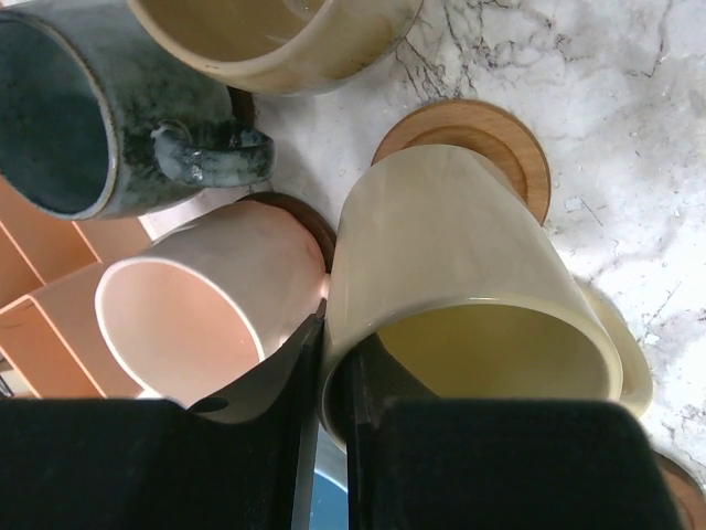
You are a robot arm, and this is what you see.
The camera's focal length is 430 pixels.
1. What's the depth to the surface at column 399, row 301 in cm?
10.4
2. What is the true 3D distance from the surface at column 602, row 41 to the surface at column 399, row 301 in cm?
15.4
3. What is the depth value of the surface at column 602, row 41 in cm?
17.6
4. Does the surface at column 183, row 328 sit beyond the 41cm mark from the camera? True or false?
False.
5. i need the depth for the surface at column 308, row 50
Report lengths in cm.
12.7
